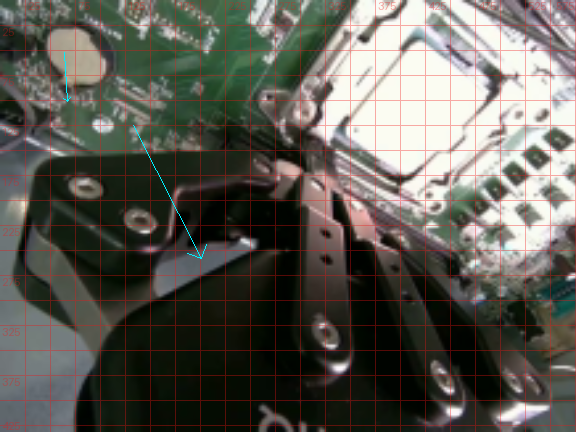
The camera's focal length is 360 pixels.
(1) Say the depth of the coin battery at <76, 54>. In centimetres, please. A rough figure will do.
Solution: 12 cm
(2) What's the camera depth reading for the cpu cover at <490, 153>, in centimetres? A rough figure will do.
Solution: 15 cm
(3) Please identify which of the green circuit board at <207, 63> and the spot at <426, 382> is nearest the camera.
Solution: the spot at <426, 382>
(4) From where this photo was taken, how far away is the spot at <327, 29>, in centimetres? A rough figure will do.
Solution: 12 cm
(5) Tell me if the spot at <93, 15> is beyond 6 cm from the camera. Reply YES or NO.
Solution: YES
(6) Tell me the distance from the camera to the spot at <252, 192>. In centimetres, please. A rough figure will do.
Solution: 11 cm
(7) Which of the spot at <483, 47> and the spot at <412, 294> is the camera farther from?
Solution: the spot at <483, 47>
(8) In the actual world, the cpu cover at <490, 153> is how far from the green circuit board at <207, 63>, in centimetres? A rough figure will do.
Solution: 12 cm
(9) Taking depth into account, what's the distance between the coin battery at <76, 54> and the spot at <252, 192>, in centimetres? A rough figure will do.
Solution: 8 cm
